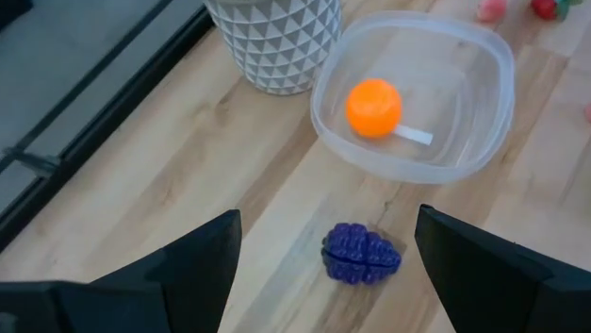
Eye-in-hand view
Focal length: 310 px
Question: From the camera, how far is the spot at pixel (180, 100) (m)?
Answer: 0.385 m

Question: Which is at a greater distance from the camera, the spot at pixel (464, 82) or the spot at pixel (357, 300)?
Answer: the spot at pixel (464, 82)

Question: When you look at this photo, can you tell me which of the two, the spot at pixel (139, 176) or the spot at pixel (423, 151), is positioned farther away from the camera that took it?
Answer: the spot at pixel (139, 176)

Question: What distance separates the spot at pixel (387, 195) from the camera (m)?
Answer: 0.292 m

